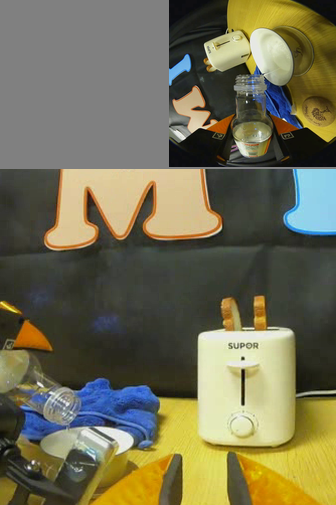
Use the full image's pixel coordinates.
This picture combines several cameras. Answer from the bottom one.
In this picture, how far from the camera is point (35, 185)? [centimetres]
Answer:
Its depth is about 63.2cm.
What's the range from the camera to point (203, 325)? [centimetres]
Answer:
It's roughly 62.4cm from the lens.
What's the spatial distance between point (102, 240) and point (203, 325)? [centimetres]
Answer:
Straight line: 28.6cm.
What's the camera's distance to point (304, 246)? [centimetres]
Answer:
54.0cm, roughly.
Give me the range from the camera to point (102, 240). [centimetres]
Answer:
Around 62.6cm.
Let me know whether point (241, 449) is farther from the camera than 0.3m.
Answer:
Yes.
